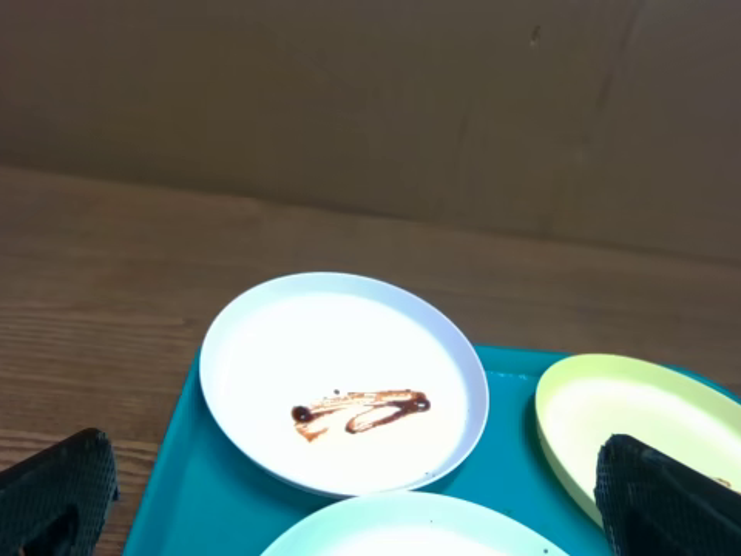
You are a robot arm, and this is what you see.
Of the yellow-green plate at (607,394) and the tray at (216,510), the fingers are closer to the tray.
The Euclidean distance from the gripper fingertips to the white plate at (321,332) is 0.28 meters.
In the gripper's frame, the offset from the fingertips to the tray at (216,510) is 0.07 meters to the left, 0.15 meters down and 0.11 meters forward.
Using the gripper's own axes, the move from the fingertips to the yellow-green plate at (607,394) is 0.19 meters to the right, 0.17 meters down and 0.23 meters forward.
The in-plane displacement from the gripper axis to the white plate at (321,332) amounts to 0.03 meters to the left and 0.13 meters down.
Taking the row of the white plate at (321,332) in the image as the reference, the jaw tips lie below it.
